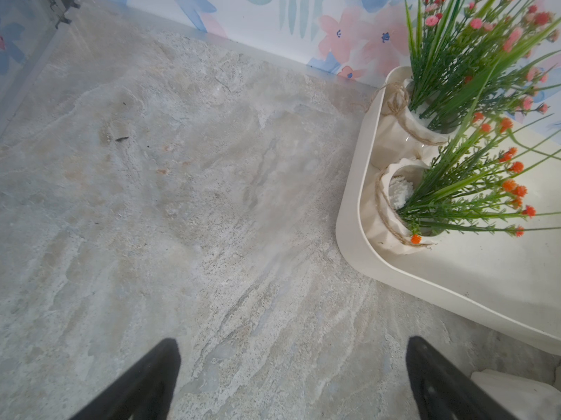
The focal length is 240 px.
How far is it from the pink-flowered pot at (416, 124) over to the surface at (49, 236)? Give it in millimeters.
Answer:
The surface at (49, 236) lies at a distance from the pink-flowered pot at (416, 124) of about 380 millimeters.
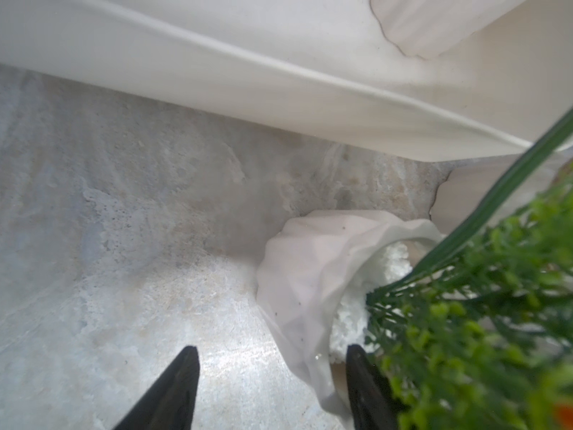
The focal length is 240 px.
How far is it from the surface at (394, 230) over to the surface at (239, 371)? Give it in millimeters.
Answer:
The surface at (239, 371) lies at a distance from the surface at (394, 230) of about 131 millimeters.
